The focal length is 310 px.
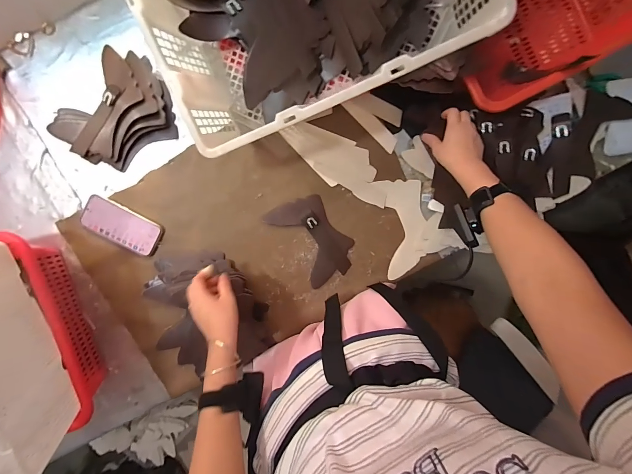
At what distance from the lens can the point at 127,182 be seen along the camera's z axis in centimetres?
65.6

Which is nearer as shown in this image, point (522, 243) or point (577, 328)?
point (577, 328)

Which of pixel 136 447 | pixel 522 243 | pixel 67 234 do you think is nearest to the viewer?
pixel 522 243

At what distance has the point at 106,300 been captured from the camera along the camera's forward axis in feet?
2.206

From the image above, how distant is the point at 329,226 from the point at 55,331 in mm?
549

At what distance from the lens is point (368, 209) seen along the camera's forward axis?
2.197ft

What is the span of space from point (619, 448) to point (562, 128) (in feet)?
1.968

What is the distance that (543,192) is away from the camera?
662mm

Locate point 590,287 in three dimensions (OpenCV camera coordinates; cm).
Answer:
(27.7, 5.1, 31.0)

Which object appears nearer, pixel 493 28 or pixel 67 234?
pixel 493 28

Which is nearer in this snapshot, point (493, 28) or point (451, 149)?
point (493, 28)

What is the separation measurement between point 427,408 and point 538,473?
11.6 cm

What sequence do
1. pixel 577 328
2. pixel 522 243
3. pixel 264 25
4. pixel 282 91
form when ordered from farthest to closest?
pixel 282 91 > pixel 264 25 > pixel 522 243 > pixel 577 328

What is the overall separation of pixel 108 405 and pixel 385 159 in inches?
32.65

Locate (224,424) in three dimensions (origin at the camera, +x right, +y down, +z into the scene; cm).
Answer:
(-12.3, 25.1, 41.3)

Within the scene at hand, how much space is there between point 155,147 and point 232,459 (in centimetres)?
58.5

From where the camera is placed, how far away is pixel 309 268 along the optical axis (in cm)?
68.1

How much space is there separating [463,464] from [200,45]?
28.39 inches

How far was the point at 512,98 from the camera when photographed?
22.00 inches

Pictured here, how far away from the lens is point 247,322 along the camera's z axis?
0.635m

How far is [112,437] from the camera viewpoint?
1.243m

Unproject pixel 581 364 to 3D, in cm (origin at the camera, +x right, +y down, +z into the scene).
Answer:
(22.9, 11.1, 26.7)

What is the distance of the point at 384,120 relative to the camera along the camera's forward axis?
65.6cm
